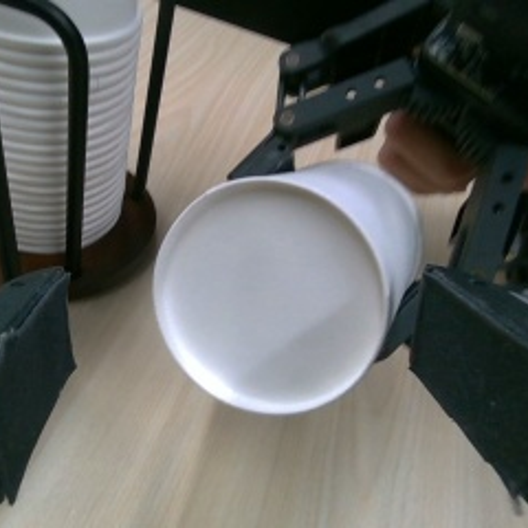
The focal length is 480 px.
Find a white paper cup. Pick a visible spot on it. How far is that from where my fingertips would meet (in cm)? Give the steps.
Where the fingertips would meet: pixel (237, 296), depth ≈ 11.4 cm
White paper cup: pixel (284, 271), depth ≈ 10.6 cm
Ahead = object depth - fingertip depth = 10.6 - 11.4 = -0.8 cm
Right of the fingertips ≈ 1.0 cm
Down from the fingertips ≈ -0.6 cm
Total distance = √(ahead² + right² + down²) = √((-0.8)² + 1.0² + (-0.6)²) = 1.4 cm
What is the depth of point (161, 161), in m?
0.309
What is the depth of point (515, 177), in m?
0.149
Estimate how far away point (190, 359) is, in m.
0.116
